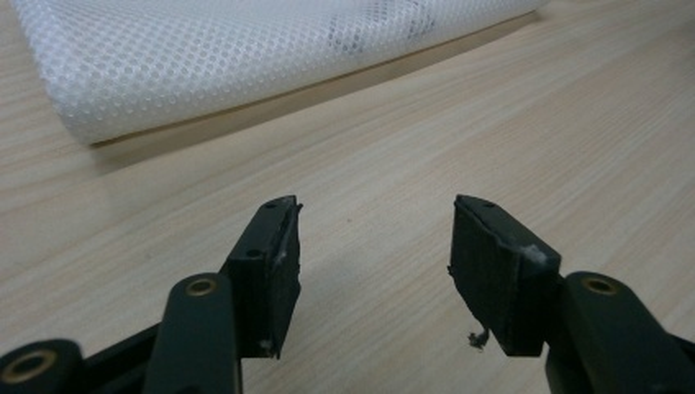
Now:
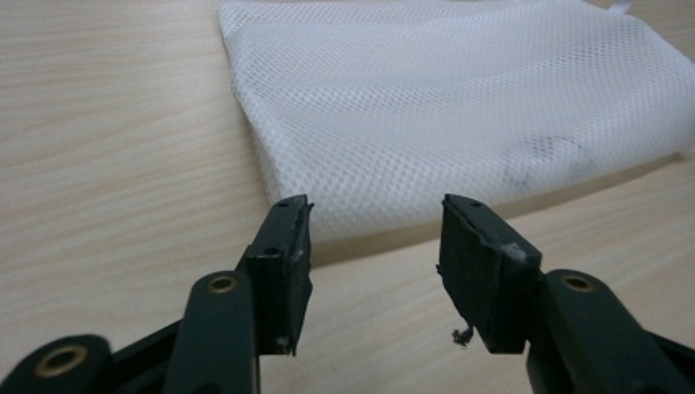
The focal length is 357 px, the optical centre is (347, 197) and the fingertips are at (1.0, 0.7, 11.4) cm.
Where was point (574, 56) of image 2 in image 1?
out of view
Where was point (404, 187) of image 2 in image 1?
[216, 66]
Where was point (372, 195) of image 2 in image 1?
[175, 77]
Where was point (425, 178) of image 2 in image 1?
[241, 52]
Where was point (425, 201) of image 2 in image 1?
[243, 78]
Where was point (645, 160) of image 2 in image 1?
[498, 18]
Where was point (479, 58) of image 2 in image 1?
out of view
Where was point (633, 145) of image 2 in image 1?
[482, 2]
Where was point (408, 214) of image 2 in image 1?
[225, 93]
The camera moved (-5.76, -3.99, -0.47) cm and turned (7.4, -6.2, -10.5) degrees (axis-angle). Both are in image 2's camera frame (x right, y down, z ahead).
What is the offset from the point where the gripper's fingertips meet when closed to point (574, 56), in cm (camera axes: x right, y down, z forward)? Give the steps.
Same point in image 1: out of view, so can't triangulate
Depth ≈ 26.0 cm
Right of the camera ≈ 16.7 cm
Down from the camera ≈ -10.4 cm
Offset = (right, down, depth) − fingertips = (16.7, -10.4, 26.0) − (1.0, 0.7, 11.4) = (15.7, -11.1, 14.6) cm
Between the fingers? no
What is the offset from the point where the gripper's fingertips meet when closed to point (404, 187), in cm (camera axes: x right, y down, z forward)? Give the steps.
Same point in image 1: (216, 66)
Lens distortion: small
Without the rotation = (216, 66) rotated by (-7.4, 6.2, 10.5) degrees = (282, 102)
Parallax in x = 282 − 404 = -122 px
Pixels from centre = 282 − 347 = -65 px
Depth = (focal length × move right − pixels from centre × move ahead) / parallax = (357 × (-5.76) − (-65) × (-0.47)) / (-122) = (-2056.32 − 30.55) / (-122) = -2086.87 / (-122) = 17.1 cm
Right of the camera = (x − centre x) × depth / focal length = (404 − 347) × 17.1 / 357 = 2.7 cm
Down from the camera = (y − centre y) × depth / focal length = (187 − 197) × 17.1 / 357 = -0.5 cm
Offset = (right, down, depth) − fingertips = (2.7, -0.5, 17.1) − (1.0, 0.7, 11.4) = (1.7, -1.2, 5.7) cm
Between the fingers? no
